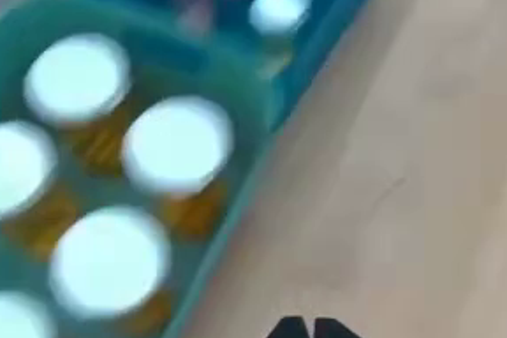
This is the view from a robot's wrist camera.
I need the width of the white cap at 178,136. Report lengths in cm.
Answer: 4.8 centimetres.
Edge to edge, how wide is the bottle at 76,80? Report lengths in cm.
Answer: 4.7 centimetres.
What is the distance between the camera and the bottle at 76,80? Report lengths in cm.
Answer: 26.6 centimetres.
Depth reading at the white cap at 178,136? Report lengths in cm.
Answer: 25.3 centimetres.
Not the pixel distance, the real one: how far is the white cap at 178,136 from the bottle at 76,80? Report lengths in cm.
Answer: 5.9 centimetres.
